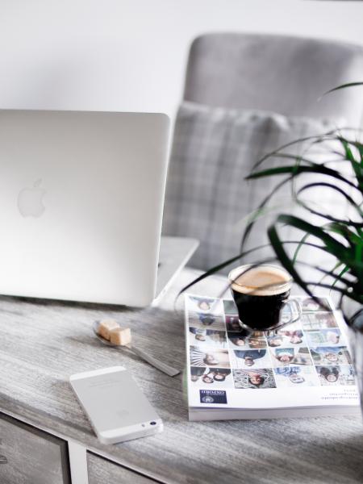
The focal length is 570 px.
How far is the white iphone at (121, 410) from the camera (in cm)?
76.6
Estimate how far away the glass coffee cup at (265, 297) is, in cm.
90.8
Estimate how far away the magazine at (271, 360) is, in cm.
83.3
